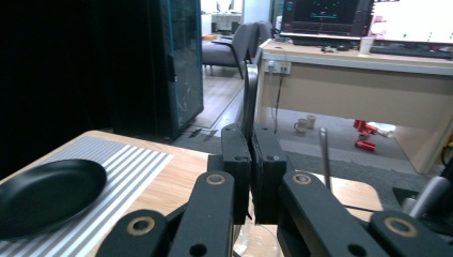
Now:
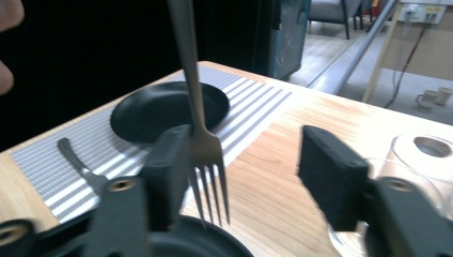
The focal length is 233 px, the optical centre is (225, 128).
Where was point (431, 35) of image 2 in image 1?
[287, 82]
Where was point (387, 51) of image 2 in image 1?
[263, 94]
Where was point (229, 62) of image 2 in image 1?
[132, 114]
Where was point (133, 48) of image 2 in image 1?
[14, 113]
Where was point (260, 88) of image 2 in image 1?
[141, 153]
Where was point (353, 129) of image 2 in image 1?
hidden
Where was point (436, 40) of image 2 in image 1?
[291, 85]
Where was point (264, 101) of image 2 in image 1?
[143, 167]
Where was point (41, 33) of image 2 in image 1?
out of view
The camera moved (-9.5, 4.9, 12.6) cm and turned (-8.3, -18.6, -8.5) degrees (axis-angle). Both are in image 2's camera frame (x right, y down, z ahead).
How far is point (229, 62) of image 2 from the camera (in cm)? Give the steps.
Match in image 1: (132, 114)
Lens distortion: small
Corrected for the turn = (132, 114) rotated by (8.3, 18.6, 8.5) degrees = (216, 74)
Parallax in x = 216 - 229 = -13 px
Pixels from centre = 216 - 225 = -9 px
Depth = (focal length * move right - pixels from centre * move ahead) / parallax = (233 * (-9.5) - (-9) * 12.6) / (-13) = (-2213.5 - (-113.4)) / (-13) = -2100.1 / (-13) = 161.5 cm
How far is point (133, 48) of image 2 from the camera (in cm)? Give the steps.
Match in image 1: (14, 113)
Lens distortion: small
Corrected for the turn = (14, 113) rotated by (8.3, 18.6, 8.5) degrees = (126, 64)
Parallax in y = 64 - 48 = 16 px
Pixels from centre = 64 - 128 = -64 px
Depth = (focal length * move down - pixels from centre * move ahead) / parallax = (233 * 4.9 - (-64) * 12.6) / 16 = (1141.7 - (-806.4)) / 16 = 1948.1 / 16 = 121.8 cm
